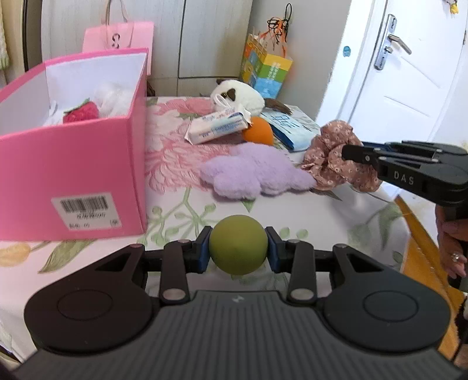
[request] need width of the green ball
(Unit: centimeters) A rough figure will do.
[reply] 3 centimeters
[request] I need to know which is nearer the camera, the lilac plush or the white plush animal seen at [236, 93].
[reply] The lilac plush is closer to the camera.
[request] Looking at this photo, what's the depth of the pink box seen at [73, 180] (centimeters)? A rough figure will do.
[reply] I'd say 11 centimeters.
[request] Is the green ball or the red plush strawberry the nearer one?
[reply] The green ball sits closer.
